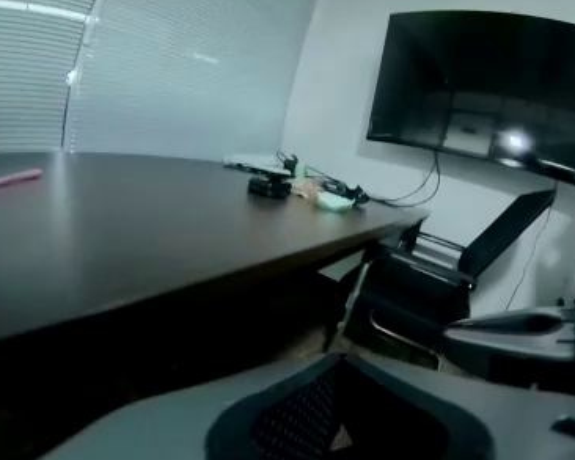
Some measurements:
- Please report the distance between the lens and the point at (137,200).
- 13.4 inches.
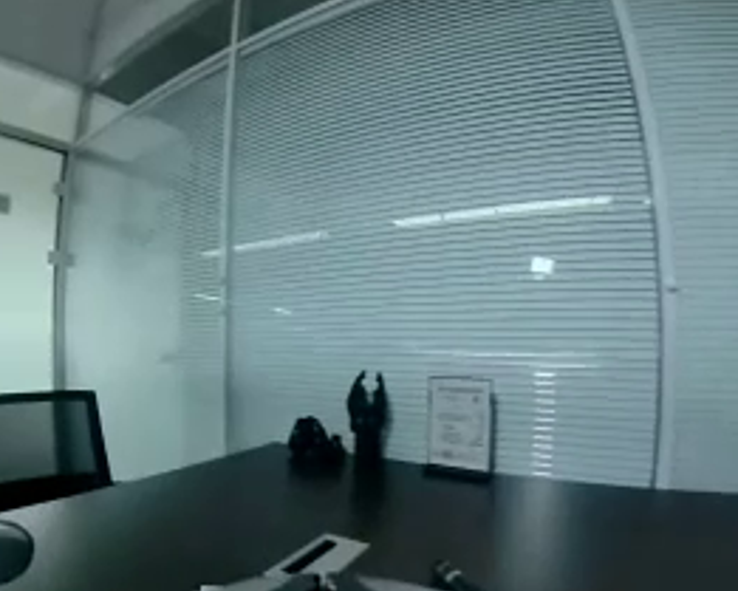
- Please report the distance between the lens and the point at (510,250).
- 42.0 inches.
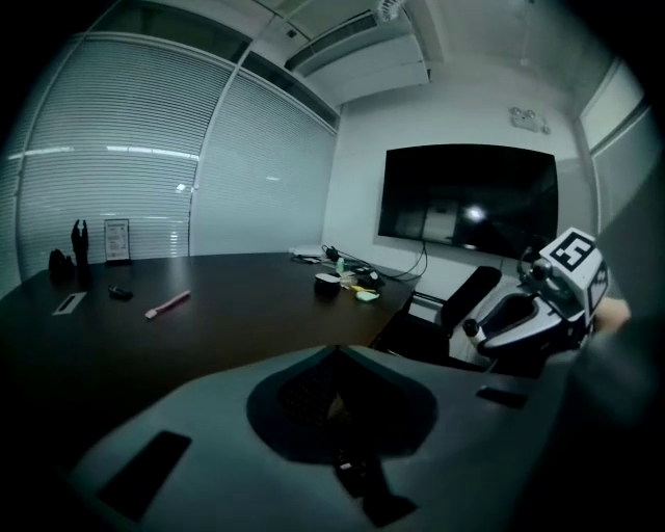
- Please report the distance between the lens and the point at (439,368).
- 2.4 inches.
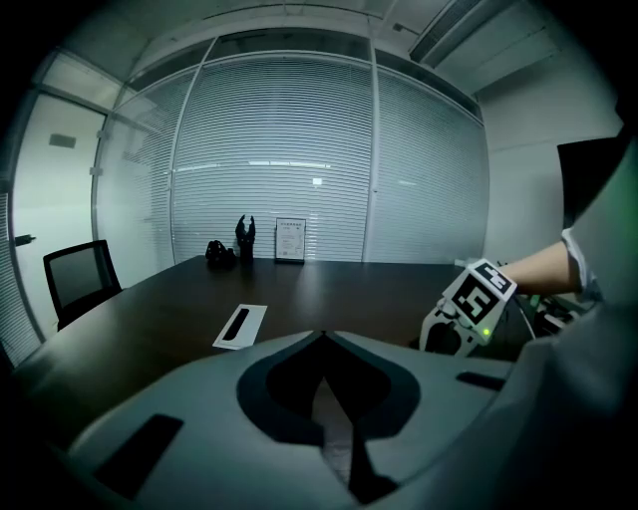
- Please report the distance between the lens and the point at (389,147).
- 31.3 inches.
